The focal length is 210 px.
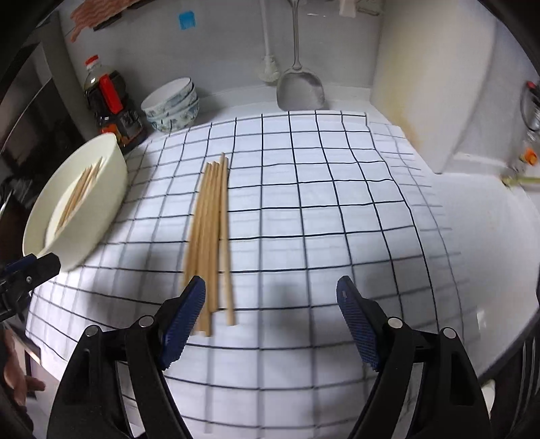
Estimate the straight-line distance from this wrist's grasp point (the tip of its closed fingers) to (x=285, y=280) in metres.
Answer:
0.071

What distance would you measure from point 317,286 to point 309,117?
279 mm

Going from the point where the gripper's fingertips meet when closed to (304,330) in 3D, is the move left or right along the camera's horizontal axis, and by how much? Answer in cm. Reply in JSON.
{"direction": "right", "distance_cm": 2.8}

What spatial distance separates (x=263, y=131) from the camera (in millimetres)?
320

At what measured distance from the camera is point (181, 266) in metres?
0.213

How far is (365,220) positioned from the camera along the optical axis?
0.226 meters

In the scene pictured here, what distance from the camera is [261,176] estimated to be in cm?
27.4

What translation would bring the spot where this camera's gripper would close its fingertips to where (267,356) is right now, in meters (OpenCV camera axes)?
(-0.005, 0.074, 0.030)

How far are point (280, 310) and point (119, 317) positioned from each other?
7.41 inches

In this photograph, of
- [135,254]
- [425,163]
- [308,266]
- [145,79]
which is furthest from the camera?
[145,79]

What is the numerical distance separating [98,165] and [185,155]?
8.82 inches

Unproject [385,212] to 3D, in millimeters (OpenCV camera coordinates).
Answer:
(140, -22, 228)

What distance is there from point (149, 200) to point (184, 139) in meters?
0.134

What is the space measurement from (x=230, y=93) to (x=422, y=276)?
1.598 feet

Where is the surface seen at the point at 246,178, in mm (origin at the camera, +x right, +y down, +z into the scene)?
(-34, -70, 274)

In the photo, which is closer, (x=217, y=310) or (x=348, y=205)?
(x=217, y=310)

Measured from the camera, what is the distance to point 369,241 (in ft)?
0.694

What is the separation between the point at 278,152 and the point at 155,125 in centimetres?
25.3

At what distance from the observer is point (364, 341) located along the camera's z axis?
0.071m

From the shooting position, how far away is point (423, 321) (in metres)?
0.155

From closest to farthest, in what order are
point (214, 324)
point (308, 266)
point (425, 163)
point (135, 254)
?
point (214, 324) < point (308, 266) < point (135, 254) < point (425, 163)

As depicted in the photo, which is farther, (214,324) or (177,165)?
(177,165)

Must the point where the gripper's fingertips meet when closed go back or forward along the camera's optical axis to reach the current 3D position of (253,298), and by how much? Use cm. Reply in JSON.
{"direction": "forward", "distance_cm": 6.2}

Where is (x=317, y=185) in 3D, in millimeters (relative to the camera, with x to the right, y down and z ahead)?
(59, -58, 258)

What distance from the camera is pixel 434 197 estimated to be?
0.238 m

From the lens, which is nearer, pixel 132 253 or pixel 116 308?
pixel 116 308

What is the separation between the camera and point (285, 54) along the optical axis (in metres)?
0.315
